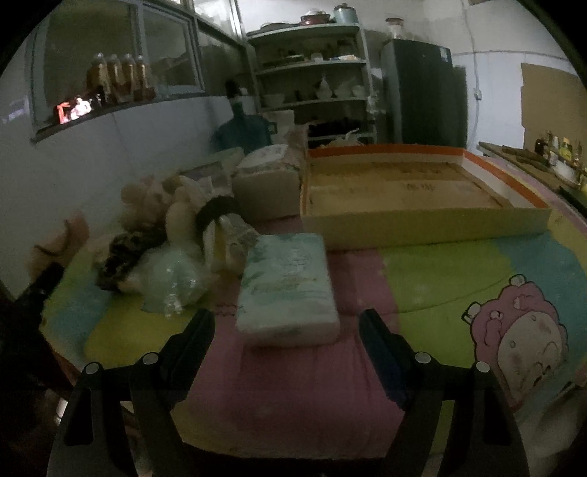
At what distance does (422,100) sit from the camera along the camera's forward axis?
1.284m

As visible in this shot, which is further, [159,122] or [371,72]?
[371,72]

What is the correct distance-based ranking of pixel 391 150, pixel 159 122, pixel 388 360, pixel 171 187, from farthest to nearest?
pixel 159 122, pixel 391 150, pixel 171 187, pixel 388 360

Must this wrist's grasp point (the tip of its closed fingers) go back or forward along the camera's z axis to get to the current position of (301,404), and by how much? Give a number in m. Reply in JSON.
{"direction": "back", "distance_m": 0.037}

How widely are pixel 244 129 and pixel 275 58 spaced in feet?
4.638

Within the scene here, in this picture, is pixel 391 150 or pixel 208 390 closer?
pixel 208 390

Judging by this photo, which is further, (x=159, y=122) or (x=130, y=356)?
(x=159, y=122)

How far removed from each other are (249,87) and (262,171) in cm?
190.1

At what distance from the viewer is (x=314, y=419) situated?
85 mm

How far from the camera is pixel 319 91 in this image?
5.142 feet

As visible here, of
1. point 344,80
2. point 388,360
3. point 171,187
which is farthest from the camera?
point 344,80

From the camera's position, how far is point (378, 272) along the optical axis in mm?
152

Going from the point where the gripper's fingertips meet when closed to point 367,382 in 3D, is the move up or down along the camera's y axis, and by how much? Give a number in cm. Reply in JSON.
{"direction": "down", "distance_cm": 3.0}

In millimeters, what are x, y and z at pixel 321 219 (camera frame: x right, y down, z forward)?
(24, -22, 162)

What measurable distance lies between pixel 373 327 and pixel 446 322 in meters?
0.062

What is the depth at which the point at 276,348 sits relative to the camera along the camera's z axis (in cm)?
12.1

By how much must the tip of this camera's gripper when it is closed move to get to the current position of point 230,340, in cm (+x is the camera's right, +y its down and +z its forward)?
(-3.7, 1.9, 0.0)

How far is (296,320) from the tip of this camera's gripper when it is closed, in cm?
2.1

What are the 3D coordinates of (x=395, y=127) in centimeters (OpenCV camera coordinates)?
(93.2, -106.8, 160.0)

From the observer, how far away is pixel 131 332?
143 millimetres

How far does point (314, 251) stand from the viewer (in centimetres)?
14.2

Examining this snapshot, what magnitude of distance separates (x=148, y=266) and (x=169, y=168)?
2.021 ft

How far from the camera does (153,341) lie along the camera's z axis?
13.4cm

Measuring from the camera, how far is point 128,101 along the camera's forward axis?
16.05 inches

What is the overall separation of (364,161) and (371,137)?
174.6 cm

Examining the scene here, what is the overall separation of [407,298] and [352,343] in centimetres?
4.8

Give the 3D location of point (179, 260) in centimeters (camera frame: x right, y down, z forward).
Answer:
(-7.0, 0.6, 13.4)
